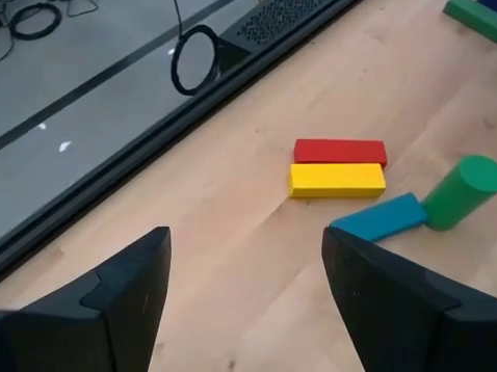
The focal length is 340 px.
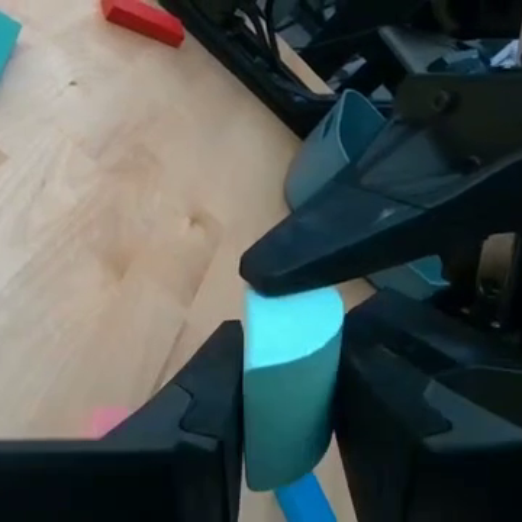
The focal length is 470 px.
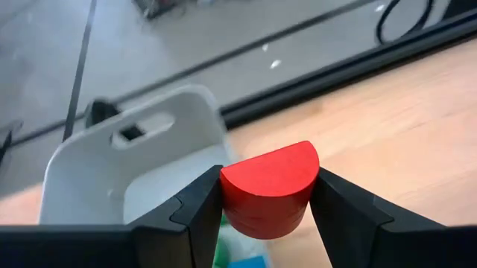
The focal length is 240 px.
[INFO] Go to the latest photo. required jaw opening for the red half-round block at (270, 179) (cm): 3.8
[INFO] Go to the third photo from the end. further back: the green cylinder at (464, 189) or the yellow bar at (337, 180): yellow bar
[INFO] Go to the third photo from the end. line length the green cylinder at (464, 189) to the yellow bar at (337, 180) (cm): 8.5
